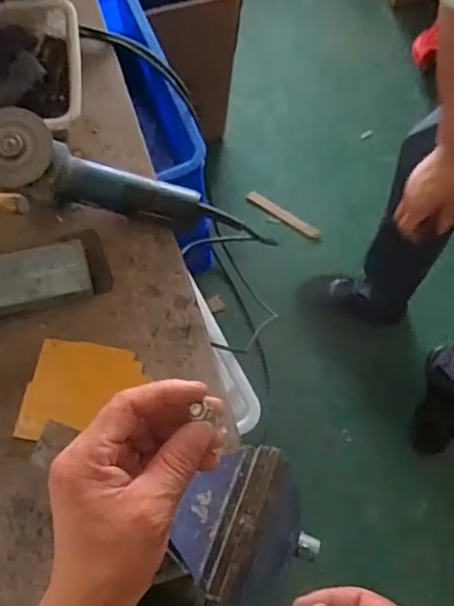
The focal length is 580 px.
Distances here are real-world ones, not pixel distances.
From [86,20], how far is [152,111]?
312mm

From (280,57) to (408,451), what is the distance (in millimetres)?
1273

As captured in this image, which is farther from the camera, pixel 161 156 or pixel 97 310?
pixel 161 156

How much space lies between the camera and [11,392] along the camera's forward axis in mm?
738

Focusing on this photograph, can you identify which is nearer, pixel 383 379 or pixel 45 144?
pixel 45 144

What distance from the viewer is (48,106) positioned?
2.920 feet

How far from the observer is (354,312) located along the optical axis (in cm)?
150.2

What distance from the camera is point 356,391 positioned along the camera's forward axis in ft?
4.886

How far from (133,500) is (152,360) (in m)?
0.469

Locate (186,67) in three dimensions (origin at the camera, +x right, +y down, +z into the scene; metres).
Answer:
(-0.103, -0.574, 1.511)

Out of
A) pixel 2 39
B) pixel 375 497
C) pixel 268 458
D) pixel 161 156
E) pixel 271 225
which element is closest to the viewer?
pixel 268 458

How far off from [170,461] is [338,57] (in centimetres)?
188.0

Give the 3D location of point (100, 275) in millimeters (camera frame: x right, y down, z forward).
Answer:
(-173, -36, 796)

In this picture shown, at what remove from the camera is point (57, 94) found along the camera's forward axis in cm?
87.8

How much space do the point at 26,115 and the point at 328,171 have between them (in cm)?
123.9

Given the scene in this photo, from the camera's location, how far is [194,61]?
59.08 inches

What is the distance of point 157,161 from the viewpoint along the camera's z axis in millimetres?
1330

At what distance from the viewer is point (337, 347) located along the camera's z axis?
150.9 cm

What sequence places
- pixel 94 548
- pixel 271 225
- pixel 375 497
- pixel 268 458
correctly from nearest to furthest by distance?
1. pixel 94 548
2. pixel 268 458
3. pixel 375 497
4. pixel 271 225

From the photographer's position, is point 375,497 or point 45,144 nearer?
point 45,144

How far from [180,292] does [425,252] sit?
0.750 meters

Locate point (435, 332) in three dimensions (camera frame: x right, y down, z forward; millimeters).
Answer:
(575, 86, 1654)

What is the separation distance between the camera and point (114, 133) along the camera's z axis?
0.870 m
